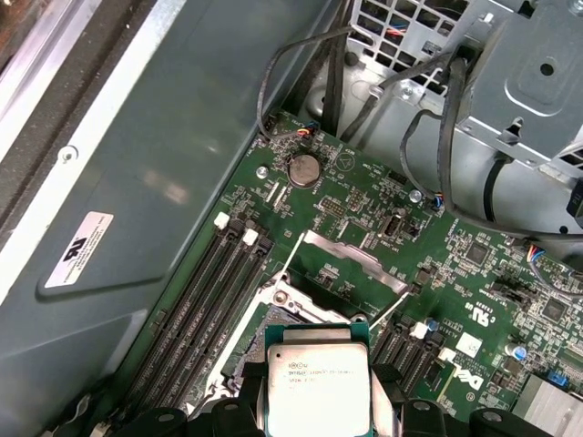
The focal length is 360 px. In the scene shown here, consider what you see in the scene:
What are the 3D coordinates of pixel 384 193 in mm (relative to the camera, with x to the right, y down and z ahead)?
(60, -19, 234)

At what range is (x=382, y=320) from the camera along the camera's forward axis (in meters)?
0.227

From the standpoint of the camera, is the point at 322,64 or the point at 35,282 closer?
the point at 35,282

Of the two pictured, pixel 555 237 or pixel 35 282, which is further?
pixel 555 237

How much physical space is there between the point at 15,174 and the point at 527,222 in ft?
0.906

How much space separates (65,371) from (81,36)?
0.516ft

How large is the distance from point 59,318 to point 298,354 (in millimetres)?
96

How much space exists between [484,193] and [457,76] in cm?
9.9

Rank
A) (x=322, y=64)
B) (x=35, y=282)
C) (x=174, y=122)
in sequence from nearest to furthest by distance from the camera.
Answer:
1. (x=35, y=282)
2. (x=174, y=122)
3. (x=322, y=64)

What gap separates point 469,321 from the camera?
22.5 centimetres

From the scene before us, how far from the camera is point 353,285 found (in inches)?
9.06

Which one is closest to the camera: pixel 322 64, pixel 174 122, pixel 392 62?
pixel 174 122

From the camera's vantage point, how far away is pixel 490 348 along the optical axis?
22.4 centimetres

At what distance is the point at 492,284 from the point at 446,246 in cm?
3.7

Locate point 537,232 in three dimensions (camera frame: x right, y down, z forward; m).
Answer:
(0.150, 0.006, 0.218)

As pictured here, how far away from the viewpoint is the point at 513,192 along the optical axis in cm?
24.3

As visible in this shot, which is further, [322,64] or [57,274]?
[322,64]

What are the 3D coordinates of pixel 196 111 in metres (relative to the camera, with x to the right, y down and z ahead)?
(-0.040, -0.047, 0.152)

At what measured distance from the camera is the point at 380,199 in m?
0.234

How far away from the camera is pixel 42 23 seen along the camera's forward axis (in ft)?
0.896

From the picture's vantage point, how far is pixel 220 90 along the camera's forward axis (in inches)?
6.41

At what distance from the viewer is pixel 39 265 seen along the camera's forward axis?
0.369 feet

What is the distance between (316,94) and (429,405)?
0.211m
